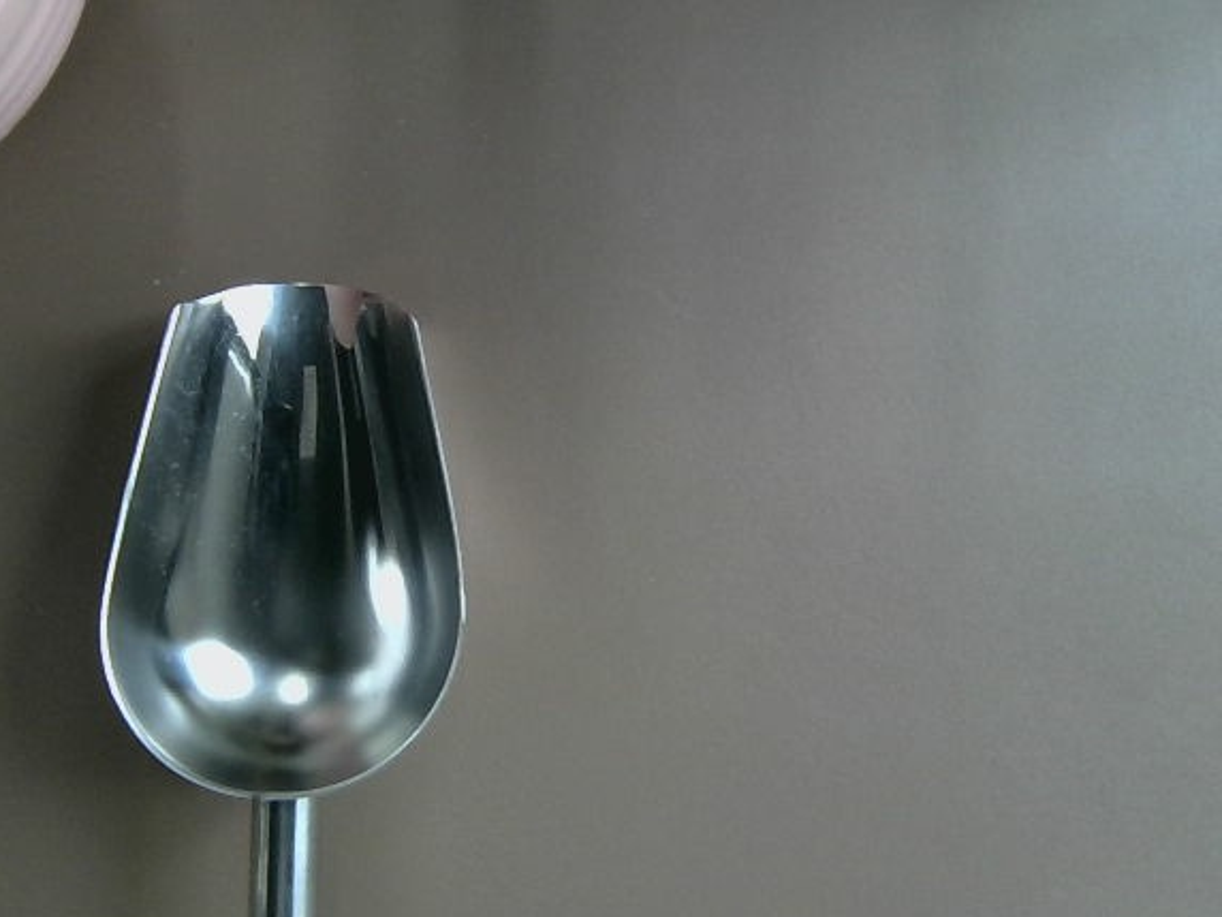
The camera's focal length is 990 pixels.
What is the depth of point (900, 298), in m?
0.32
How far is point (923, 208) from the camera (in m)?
0.32
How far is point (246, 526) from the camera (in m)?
0.29
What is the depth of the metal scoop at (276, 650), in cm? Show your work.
Actual size ≈ 9.8 cm
Opposite edges: (101, 612), (445, 688)
Apparent size = √((445 - 101)² + (688 - 612)²) = 352 px
Depth = focal length × actual size / apparent size = 990 × 9.8 / 352 = 27.6 cm
